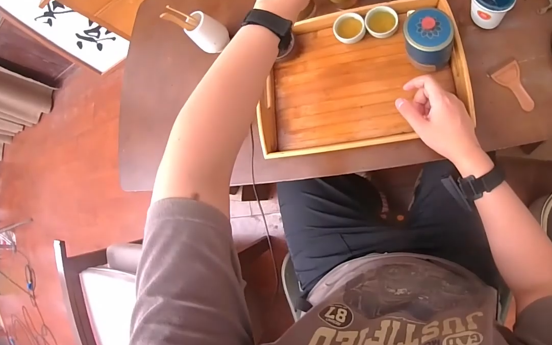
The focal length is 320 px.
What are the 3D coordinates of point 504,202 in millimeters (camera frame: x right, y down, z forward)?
(282, 48, 318)

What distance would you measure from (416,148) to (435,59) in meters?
0.153

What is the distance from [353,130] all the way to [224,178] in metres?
0.276

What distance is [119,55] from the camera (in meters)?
1.890

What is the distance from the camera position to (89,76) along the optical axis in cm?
219.5

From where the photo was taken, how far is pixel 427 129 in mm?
385

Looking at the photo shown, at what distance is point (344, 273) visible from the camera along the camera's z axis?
530mm

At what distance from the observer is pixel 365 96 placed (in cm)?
50.5

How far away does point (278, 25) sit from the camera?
1.142 feet

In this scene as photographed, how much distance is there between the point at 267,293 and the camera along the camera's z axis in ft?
4.132

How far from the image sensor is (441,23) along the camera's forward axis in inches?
14.23

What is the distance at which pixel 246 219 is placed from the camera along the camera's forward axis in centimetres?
135.1

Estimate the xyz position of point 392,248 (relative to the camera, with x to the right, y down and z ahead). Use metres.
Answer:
(0.203, 0.142, 0.533)

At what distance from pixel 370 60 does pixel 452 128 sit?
8.25 inches

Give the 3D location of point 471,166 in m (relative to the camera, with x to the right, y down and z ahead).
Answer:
(0.252, -0.002, 0.354)
